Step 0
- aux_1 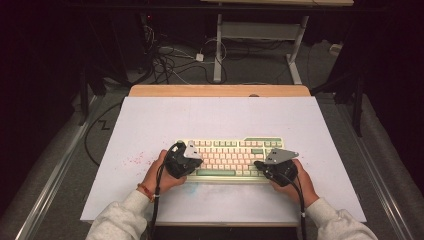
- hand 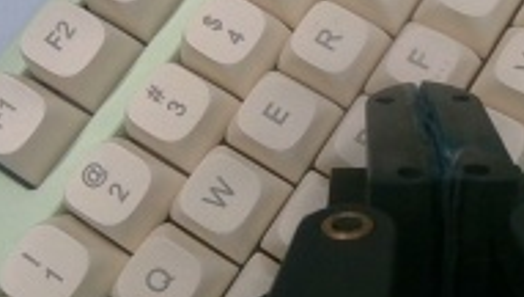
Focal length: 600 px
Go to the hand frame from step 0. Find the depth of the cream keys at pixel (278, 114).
about 118 mm
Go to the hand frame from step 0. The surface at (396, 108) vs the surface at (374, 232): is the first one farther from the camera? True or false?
true
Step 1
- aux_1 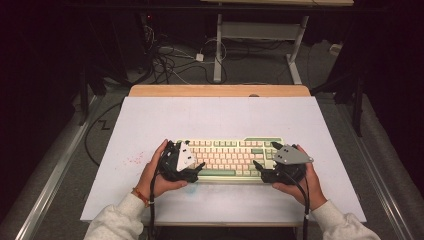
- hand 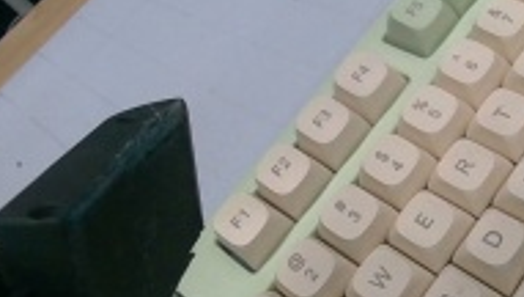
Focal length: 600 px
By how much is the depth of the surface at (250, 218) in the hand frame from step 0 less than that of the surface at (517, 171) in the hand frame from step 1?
31 mm
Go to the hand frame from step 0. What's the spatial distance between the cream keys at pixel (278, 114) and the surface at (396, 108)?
about 28 mm
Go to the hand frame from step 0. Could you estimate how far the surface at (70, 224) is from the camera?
about 123 mm
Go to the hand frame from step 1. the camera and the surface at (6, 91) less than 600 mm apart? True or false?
true
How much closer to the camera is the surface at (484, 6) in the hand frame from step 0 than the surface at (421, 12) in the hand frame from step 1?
71 mm
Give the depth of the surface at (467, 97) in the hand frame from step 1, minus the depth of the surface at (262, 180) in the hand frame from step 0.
49 mm
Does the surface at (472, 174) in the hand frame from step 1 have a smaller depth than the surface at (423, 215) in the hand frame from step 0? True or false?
false
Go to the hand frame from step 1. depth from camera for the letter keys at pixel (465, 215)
about 148 mm
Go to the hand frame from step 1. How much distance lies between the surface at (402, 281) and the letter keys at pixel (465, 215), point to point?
about 24 mm
